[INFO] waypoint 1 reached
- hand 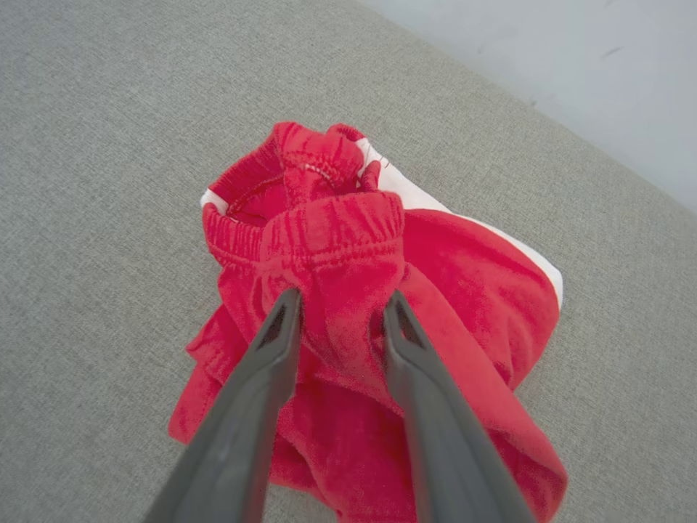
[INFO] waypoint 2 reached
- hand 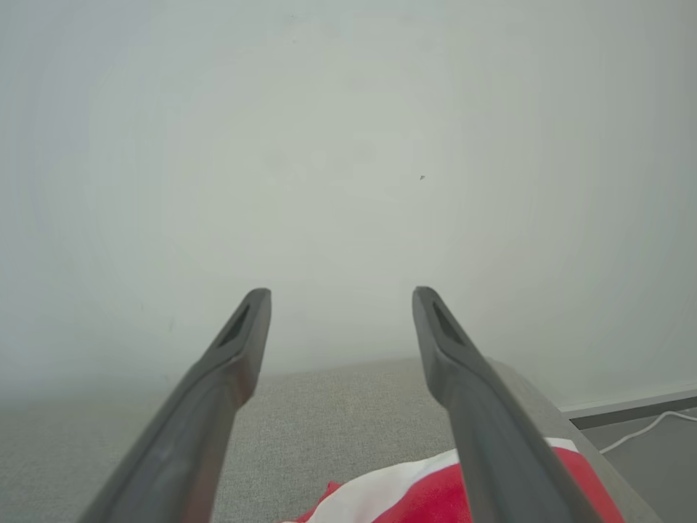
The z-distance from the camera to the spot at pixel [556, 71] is 0.448 metres.
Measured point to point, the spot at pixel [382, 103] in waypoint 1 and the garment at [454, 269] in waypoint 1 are 0.137 metres apart.
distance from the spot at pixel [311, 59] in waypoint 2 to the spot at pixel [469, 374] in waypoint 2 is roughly 0.434 metres
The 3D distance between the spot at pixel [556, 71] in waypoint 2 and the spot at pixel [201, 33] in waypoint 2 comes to 0.435 metres.
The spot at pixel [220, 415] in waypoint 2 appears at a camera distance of 0.071 metres.
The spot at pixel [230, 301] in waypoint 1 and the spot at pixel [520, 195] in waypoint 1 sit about 0.189 metres from each other.
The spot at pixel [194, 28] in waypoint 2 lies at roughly 0.390 metres from the camera.
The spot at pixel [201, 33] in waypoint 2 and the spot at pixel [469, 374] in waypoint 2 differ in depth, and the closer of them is the spot at pixel [469, 374] in waypoint 2.
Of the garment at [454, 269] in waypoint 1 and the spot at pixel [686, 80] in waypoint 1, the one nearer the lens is the garment at [454, 269] in waypoint 1.
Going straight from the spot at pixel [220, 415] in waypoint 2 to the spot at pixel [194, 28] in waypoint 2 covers 0.455 metres.
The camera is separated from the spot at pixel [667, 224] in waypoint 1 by 0.257 metres.
